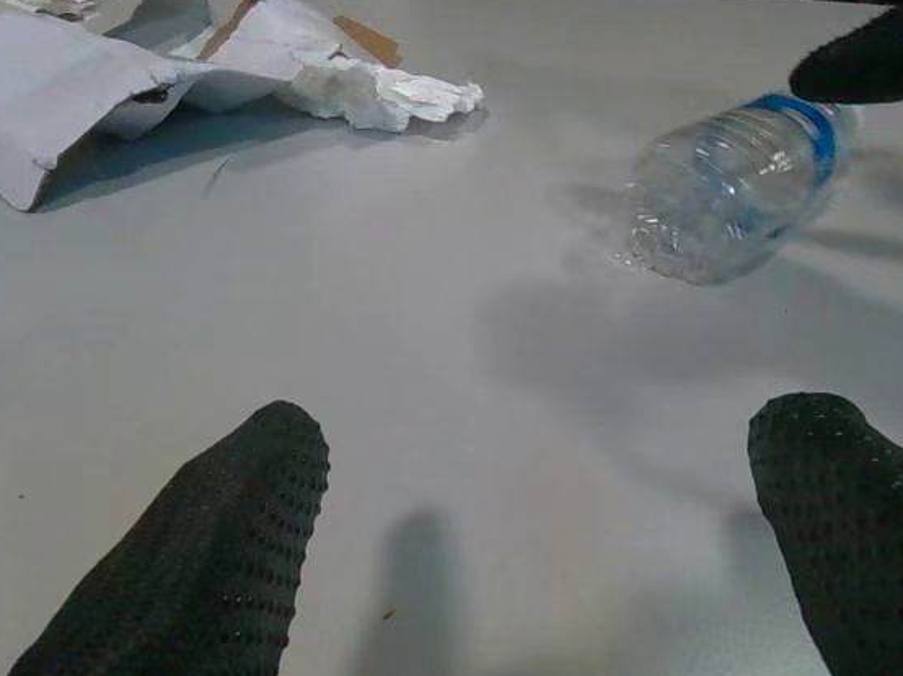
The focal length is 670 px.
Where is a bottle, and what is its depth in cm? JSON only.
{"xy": [729, 183], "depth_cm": 23.2}
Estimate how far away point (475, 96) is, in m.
0.330
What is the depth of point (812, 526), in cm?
8.4
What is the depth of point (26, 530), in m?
0.145
